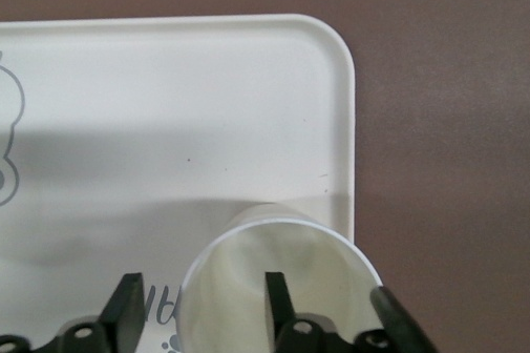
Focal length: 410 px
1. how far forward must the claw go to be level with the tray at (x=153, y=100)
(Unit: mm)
Around 73 mm
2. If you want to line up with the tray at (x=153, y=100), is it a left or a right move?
Left
